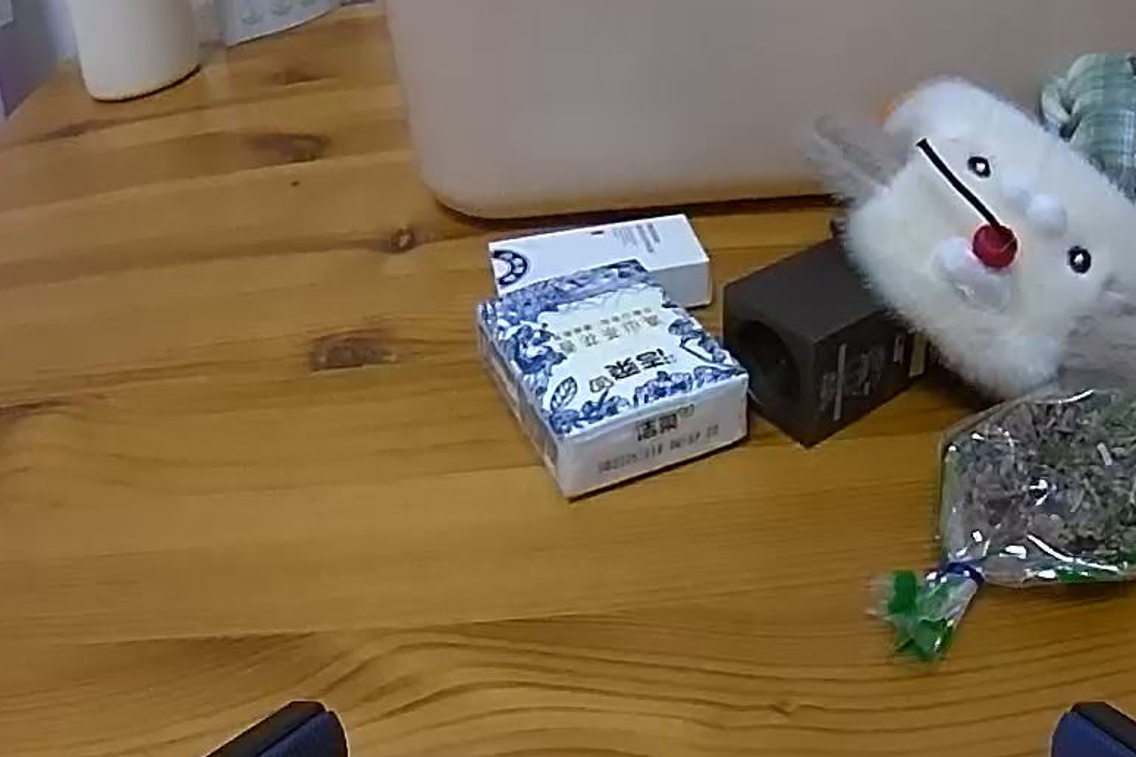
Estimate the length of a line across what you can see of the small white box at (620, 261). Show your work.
Actual size ~ 6.3 cm
Edge pixels: (489, 261), (706, 261)
Size in the image = 706 - 489 = 217 px
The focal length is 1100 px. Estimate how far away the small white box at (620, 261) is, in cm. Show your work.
Depth = focal length * actual size / size in the image = 1100 * 6.3 / 217 = 31.9 cm
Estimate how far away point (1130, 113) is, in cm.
28.2
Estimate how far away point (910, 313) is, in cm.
25.4
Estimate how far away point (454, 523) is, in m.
0.249
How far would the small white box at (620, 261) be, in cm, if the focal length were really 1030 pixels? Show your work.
Depth = focal length * actual size / size in the image = 1030 * 6.3 / 217 = 29.9 cm
